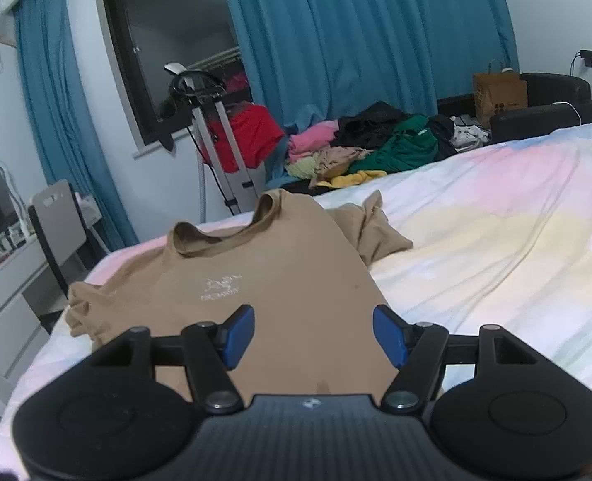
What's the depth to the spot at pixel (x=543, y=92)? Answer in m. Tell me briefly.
Somewhere near 1.08 m.
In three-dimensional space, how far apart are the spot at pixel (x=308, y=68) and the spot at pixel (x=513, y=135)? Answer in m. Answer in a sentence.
It's about 1.06 m.
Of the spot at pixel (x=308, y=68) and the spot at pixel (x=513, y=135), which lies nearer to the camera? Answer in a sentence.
That would be the spot at pixel (x=513, y=135).
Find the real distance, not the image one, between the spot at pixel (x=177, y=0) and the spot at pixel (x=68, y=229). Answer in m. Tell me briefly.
Estimated: 1.48 m.
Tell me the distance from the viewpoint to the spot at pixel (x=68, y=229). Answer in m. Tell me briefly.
Approximately 1.24 m.
